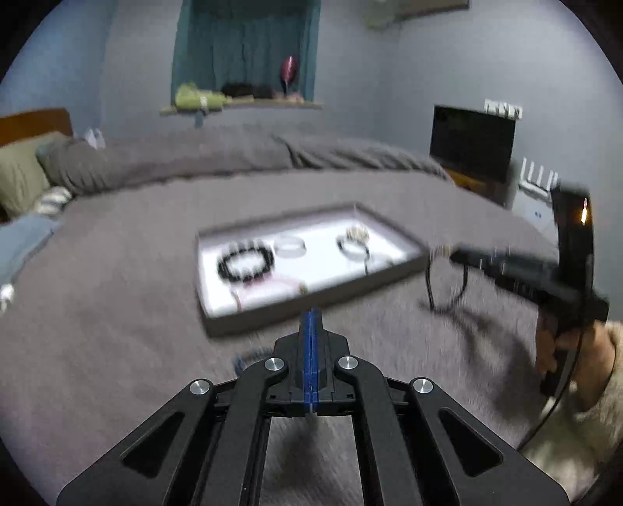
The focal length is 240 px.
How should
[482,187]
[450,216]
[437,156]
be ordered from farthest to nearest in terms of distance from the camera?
[437,156], [482,187], [450,216]

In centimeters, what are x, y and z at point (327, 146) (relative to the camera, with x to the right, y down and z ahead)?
(6.0, -42.4, 84.7)

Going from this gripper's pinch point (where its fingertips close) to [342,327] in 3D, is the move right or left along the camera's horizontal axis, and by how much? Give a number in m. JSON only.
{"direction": "right", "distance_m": 0.031}

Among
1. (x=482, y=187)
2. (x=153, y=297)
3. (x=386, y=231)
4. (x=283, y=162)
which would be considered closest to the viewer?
(x=153, y=297)

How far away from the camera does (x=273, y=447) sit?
4.89 inches

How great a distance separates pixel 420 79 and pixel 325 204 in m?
2.15

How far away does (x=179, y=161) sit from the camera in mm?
697

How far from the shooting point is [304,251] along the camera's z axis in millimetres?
357

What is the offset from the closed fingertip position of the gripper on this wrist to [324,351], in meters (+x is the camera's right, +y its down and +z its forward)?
(0.005, 0.003, -0.040)

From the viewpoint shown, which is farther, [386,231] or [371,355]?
[386,231]

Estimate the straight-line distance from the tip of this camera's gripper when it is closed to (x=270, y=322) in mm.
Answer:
109

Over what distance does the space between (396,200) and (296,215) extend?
0.31 m

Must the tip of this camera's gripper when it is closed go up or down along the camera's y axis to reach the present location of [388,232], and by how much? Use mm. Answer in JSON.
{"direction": "up", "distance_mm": 75}

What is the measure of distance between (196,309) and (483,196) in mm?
1714

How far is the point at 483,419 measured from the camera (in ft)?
0.44

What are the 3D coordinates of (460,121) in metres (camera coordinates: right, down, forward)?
(1.048, -0.958, 1.243)

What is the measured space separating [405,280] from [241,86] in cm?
244.3

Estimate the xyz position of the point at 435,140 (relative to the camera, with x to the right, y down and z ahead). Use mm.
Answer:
(975, -920, 1539)

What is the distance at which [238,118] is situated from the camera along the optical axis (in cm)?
194.8

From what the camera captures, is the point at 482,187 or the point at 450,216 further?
the point at 482,187

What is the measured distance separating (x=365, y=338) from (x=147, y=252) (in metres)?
0.36

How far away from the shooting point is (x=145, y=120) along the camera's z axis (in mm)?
1557

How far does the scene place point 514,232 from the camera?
0.47 meters

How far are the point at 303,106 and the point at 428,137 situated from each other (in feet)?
4.15

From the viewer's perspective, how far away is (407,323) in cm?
23.0

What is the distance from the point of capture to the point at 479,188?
1229 millimetres

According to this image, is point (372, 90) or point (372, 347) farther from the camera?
point (372, 90)
